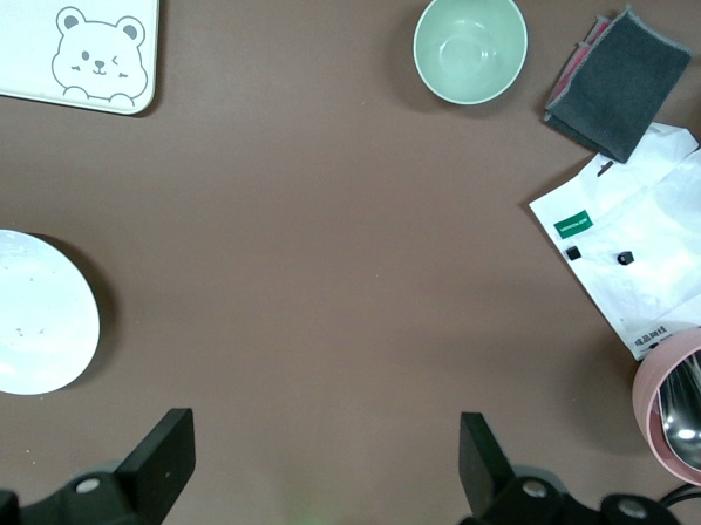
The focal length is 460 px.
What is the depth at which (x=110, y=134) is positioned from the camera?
565 mm

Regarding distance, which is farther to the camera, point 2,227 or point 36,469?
point 36,469

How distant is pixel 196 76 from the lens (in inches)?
21.44

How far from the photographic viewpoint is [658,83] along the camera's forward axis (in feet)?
1.67

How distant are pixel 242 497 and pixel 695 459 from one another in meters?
0.60

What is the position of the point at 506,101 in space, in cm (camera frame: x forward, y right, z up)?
(53.3, 18.7, 19.2)

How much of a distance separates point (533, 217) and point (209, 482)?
59.2cm

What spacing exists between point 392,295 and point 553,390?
26.1 centimetres

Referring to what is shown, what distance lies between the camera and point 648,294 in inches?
22.49

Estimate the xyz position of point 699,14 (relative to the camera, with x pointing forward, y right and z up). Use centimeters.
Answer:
(50.1, 39.6, 28.2)

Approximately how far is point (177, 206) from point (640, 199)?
578 millimetres

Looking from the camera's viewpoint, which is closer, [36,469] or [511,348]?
[511,348]

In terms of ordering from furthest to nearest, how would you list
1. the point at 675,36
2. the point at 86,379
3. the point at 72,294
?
the point at 86,379, the point at 72,294, the point at 675,36

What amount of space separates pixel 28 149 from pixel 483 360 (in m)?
0.65

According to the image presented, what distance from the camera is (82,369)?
60.6 cm

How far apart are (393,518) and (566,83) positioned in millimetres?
634

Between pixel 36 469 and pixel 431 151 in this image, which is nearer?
pixel 431 151

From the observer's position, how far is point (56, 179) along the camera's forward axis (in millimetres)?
582

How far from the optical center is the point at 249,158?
1.849 feet

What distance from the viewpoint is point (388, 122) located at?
0.55m

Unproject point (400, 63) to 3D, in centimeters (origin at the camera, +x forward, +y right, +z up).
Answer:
(53.0, 5.9, 23.4)

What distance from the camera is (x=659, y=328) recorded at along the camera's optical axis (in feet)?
1.90

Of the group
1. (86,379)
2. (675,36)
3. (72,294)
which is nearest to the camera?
(675,36)
